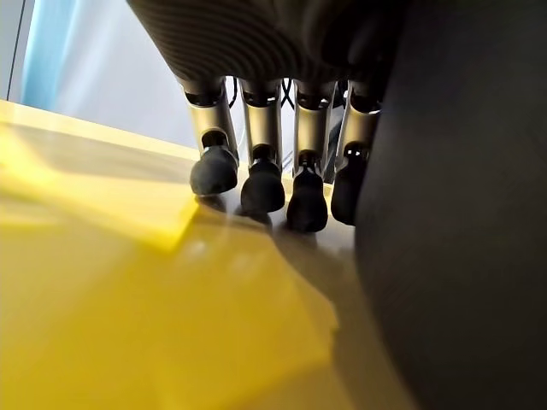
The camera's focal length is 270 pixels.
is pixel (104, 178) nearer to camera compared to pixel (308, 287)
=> No.
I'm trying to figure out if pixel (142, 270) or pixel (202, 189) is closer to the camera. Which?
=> Pixel (142, 270).
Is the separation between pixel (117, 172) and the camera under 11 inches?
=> Yes.
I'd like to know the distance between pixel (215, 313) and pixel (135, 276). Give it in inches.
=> 0.9 inches.
